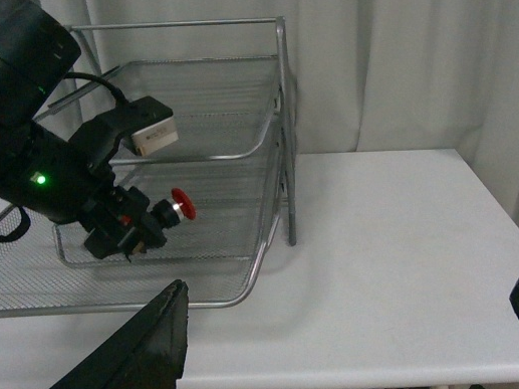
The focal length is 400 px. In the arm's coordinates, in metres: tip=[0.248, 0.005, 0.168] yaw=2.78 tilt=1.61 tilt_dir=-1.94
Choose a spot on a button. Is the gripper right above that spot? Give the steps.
Button: at (184, 205)
Going straight down, the gripper lands: below the picture
Gap right in the picture ≈ -0.131 m
Gap up in the picture ≈ 0.269 m
Picture right, in the arm's axes = (cos(yaw), sin(yaw)) = (cos(2.78), sin(2.78)) = (-0.935, 0.354)
Picture up, in the arm's axes = (-sin(yaw), cos(yaw)) = (-0.354, -0.935)
Move = gap right × picture right + gap up × picture up = -0.131 × (-0.935, 0.354) + 0.269 × (-0.354, -0.935) = (0.027, -0.298) m
Target = tip + move = (0.248, 0.005) + (0.027, -0.298) = (0.275, -0.293) m
Length of the move = √(0.027² + (-0.298)²) = 0.299 m
Lined up (within 0.02 m)? 0.299 ≥ 0.02, so no
